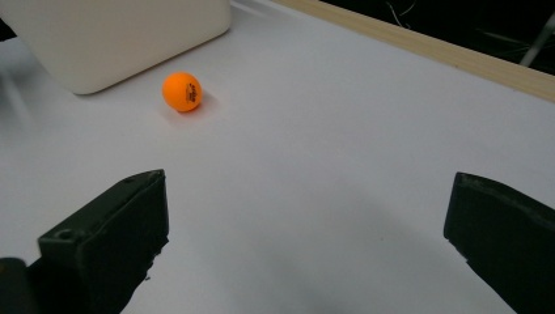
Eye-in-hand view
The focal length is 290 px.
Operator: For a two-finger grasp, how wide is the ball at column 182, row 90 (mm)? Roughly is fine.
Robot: Roughly 39 mm
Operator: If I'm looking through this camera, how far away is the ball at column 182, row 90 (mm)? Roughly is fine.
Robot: Roughly 285 mm
